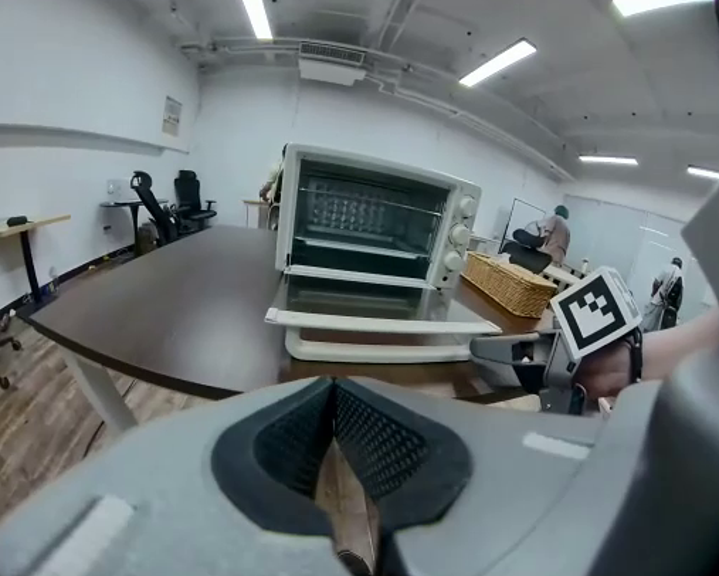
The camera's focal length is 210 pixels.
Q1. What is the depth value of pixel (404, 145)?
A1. 11.2 feet

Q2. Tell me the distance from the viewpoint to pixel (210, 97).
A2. 7.6 feet

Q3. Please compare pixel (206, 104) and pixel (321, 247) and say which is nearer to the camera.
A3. pixel (321, 247)

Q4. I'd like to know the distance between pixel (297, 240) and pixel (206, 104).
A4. 14.3 feet

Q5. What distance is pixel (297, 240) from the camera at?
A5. 1.3 feet

